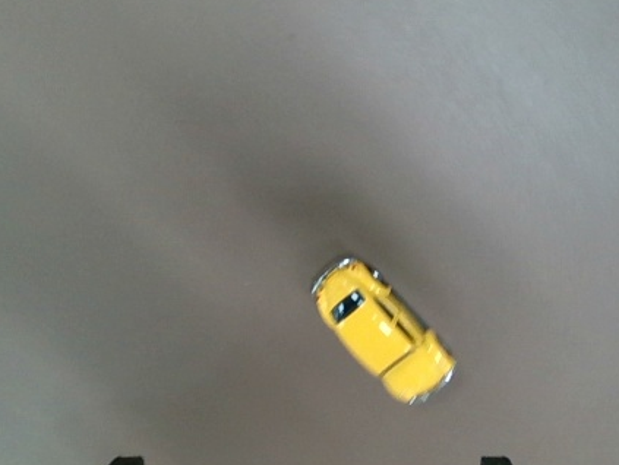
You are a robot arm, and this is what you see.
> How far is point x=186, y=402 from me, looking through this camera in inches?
~17.3 inches
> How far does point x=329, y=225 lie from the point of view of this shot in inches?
~15.2 inches
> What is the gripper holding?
The gripper isn't holding anything.
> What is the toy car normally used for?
Playing or display
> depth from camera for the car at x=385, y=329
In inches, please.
~14.2 inches
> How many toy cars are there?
There is one toy car.
